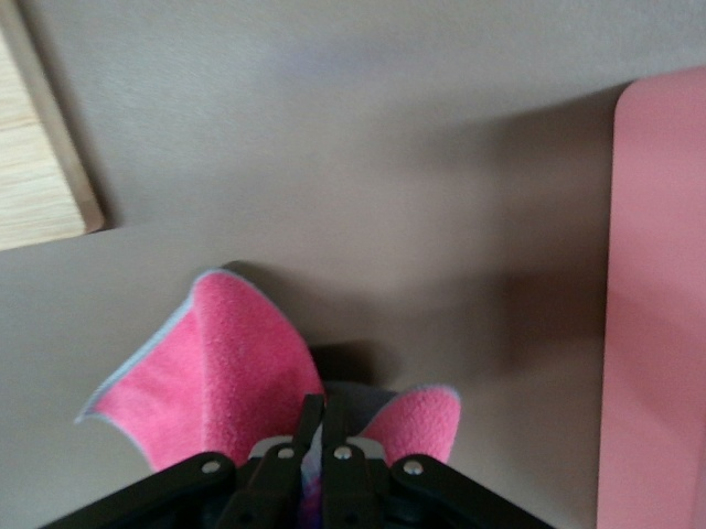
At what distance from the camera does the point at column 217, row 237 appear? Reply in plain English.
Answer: Maybe 22.1 cm.
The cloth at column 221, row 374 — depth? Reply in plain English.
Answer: Roughly 16.7 cm.
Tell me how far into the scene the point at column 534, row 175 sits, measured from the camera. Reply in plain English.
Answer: 20.0 cm.
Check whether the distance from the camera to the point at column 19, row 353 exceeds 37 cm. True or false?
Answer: false
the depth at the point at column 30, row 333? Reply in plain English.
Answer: Roughly 24.9 cm from the viewpoint.
